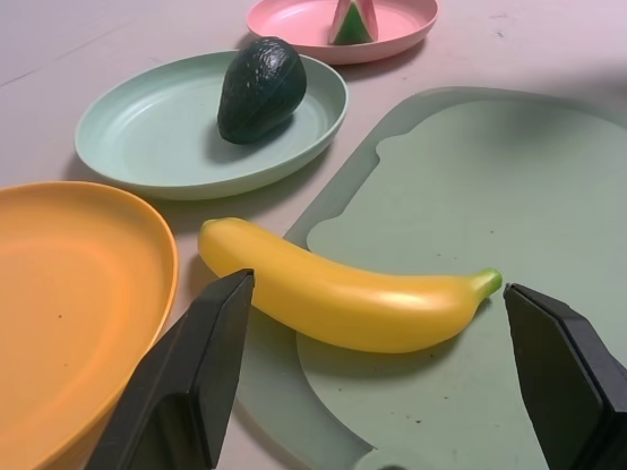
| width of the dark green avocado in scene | 5 cm |
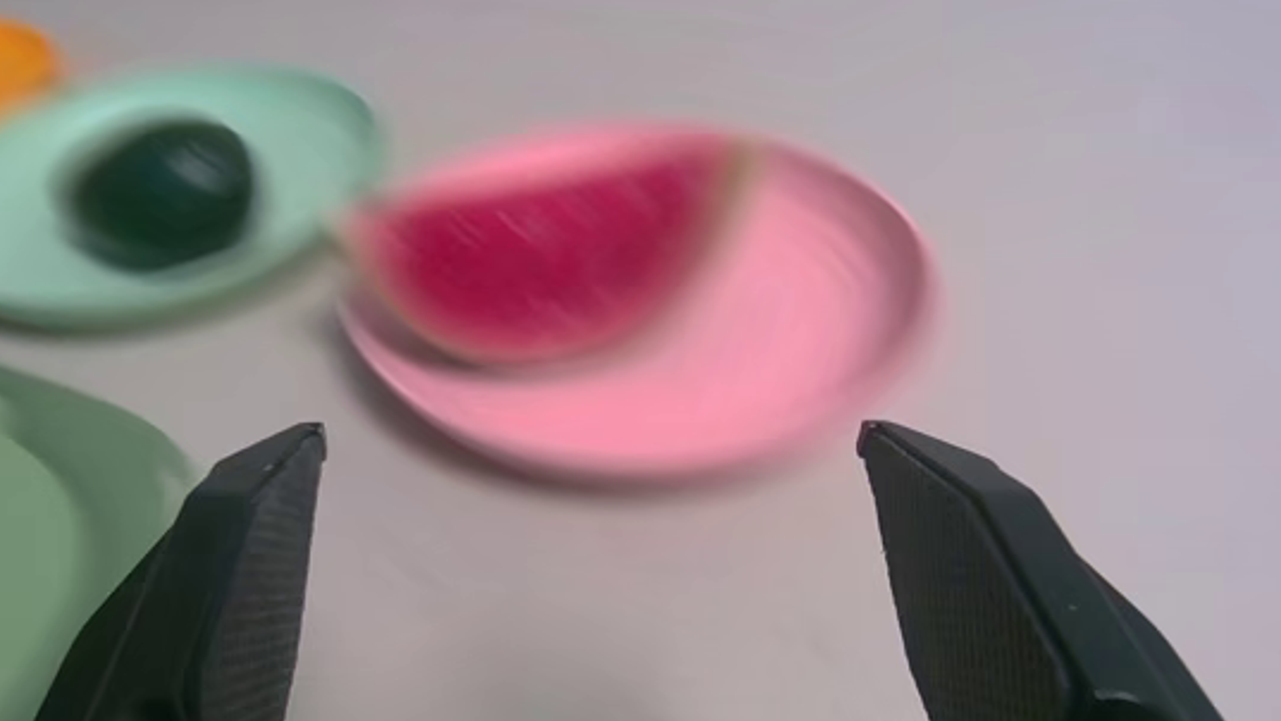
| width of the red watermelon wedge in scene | 5 cm |
